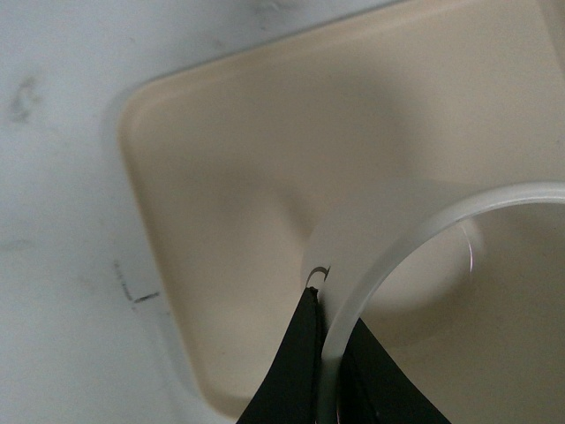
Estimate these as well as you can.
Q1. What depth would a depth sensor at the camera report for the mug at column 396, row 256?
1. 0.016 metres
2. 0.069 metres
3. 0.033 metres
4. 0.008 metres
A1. 2

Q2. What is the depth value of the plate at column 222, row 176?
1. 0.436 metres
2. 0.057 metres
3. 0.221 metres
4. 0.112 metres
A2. 3

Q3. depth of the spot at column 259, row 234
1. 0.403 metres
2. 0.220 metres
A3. 2

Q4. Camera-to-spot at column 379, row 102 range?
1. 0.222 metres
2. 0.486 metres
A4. 1

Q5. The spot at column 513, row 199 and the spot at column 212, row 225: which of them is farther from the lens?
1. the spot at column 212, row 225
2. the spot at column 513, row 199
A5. 1

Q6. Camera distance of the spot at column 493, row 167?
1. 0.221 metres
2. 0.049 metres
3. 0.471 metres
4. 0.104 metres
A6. 1

